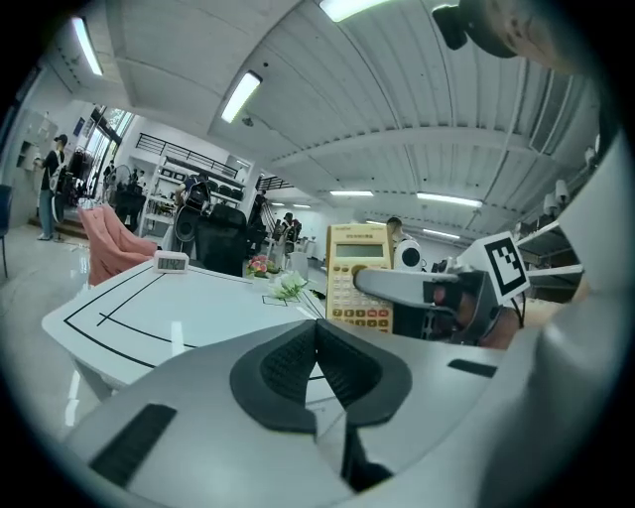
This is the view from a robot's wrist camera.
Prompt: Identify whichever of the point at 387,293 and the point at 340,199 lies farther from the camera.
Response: The point at 340,199

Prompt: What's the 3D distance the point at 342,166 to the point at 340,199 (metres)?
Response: 1.87 m

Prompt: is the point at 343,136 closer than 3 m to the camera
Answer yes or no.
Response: Yes

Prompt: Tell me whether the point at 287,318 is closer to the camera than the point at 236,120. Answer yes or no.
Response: Yes

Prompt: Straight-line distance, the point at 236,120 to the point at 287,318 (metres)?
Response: 3.40 m

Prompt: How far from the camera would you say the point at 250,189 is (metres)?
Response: 3.53 m

